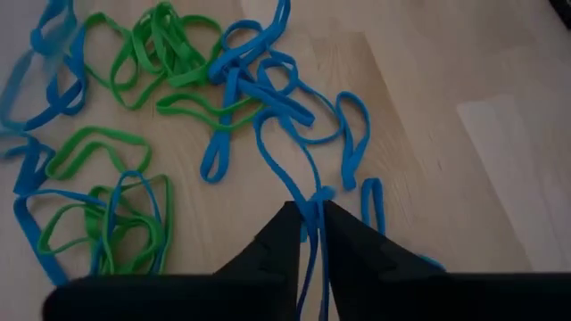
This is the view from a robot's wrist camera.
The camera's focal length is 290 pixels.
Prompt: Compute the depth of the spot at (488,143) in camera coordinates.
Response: ~195 mm

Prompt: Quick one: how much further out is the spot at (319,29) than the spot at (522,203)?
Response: ~37 mm

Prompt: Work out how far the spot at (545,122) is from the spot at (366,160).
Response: ~134 mm

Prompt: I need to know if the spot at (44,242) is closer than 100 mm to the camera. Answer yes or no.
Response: no

